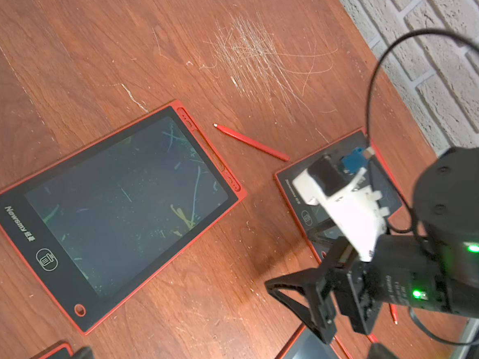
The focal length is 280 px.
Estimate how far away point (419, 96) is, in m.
0.56
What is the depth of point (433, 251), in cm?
20.4
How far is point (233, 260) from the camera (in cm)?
31.8
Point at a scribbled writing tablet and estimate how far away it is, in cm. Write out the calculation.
Pixel: (118, 207)
Endpoints: (81, 150), (164, 267)
Size in the image = √((164 - 81)² + (267 - 150)²) = 143 px
Physical size ≈ 14.2 cm
Distance from the camera = focal length · physical size / size in the image = 280 · 14.2 / 143 = 27.8 cm
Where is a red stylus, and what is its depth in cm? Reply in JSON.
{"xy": [251, 142], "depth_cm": 36.8}
